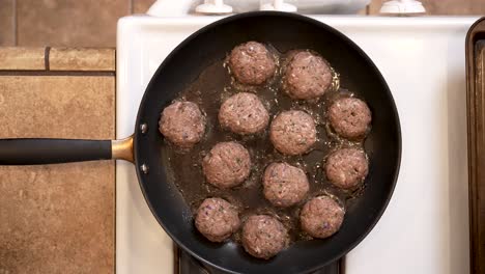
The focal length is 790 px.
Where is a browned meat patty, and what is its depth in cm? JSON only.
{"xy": [244, 114], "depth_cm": 90.6}
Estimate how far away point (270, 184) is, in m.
0.905
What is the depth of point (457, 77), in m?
0.921
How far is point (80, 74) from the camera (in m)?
0.943
